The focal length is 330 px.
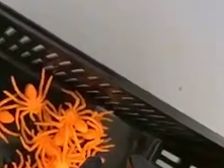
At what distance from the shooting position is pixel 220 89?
0.782ft

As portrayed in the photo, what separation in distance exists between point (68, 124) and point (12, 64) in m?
0.045

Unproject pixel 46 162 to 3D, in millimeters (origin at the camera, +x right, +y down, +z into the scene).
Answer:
(-37, 44, 180)

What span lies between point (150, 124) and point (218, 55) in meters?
0.078

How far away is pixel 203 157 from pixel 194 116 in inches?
1.92

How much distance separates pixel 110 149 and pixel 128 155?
0.044ft

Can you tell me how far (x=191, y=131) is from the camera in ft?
0.545

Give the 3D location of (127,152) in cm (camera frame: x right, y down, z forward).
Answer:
(0.9, 4.4, 21.1)

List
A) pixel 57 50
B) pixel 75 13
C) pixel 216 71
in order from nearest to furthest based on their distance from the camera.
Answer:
pixel 57 50
pixel 75 13
pixel 216 71

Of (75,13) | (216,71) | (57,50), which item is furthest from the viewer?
(216,71)

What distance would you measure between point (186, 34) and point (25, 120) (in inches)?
4.57

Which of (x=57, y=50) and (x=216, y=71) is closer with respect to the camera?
(x=57, y=50)

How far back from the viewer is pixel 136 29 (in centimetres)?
20.6

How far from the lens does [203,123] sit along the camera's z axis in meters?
0.236

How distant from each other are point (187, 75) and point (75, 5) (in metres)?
0.088

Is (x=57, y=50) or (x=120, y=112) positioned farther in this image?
(x=120, y=112)

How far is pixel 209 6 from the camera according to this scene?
0.226 m

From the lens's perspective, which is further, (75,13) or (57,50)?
(75,13)

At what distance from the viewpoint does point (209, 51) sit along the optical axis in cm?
23.0

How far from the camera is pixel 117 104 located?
177 mm

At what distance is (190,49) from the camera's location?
224 millimetres

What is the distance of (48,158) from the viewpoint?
180 millimetres

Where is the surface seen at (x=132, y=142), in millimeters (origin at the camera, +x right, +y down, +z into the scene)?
(12, 38, 211)
